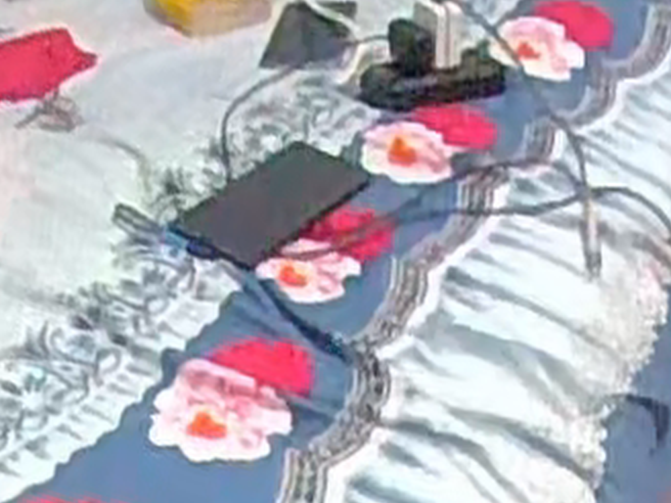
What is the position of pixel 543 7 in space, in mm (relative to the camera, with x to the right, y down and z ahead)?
(188, -222, 1347)

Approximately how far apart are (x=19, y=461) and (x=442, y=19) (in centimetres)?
56.3

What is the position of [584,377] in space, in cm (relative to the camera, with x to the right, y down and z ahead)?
(15.7, 7.9, 94.8)

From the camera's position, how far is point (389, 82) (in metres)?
1.22

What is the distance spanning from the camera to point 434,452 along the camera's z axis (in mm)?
856

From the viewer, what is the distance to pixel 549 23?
4.365ft

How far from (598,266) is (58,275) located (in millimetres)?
370

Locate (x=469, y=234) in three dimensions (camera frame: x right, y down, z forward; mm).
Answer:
(95, -13, 1059)

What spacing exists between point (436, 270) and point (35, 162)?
0.30 m

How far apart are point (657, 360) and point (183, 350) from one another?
331mm

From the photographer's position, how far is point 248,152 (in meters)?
1.11

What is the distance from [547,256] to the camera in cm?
104.5

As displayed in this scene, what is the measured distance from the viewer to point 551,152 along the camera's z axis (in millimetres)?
1155

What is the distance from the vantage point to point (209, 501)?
80.9 cm

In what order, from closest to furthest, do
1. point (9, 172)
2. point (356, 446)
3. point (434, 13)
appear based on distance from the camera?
point (356, 446) → point (9, 172) → point (434, 13)

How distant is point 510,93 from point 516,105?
2.2 centimetres

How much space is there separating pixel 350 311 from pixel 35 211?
0.23 meters

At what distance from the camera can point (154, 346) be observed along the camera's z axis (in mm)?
920

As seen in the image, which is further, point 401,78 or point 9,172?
point 401,78

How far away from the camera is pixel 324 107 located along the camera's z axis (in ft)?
3.88

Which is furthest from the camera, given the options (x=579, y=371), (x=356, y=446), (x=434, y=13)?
(x=434, y=13)

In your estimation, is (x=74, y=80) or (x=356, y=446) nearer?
(x=356, y=446)
